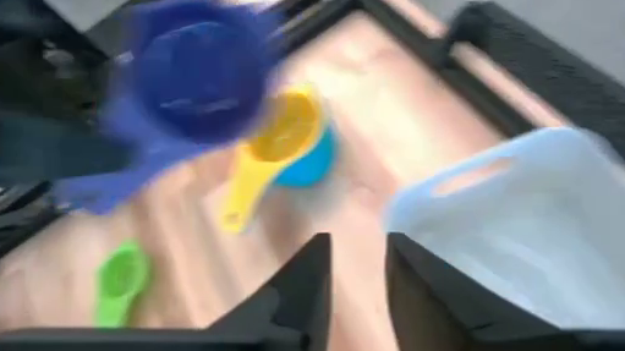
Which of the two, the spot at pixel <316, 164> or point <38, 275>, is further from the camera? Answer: Point <38, 275>
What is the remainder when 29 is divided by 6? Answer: The remainder is 5, because 6 times 4 is 24 and 29 minus 24 is 5.
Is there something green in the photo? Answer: Yes, there is a small green item at the lower left.
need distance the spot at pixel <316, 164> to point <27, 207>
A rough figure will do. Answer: 36 centimeters
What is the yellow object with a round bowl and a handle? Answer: It looks like a yellow measuring cup or scoop.
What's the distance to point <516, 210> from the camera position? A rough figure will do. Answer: 31 centimeters
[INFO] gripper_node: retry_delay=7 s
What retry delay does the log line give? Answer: 7 s
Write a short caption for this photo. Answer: Colourful scoops and a pale bin on a wooden surface
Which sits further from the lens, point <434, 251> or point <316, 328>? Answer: Point <434, 251>
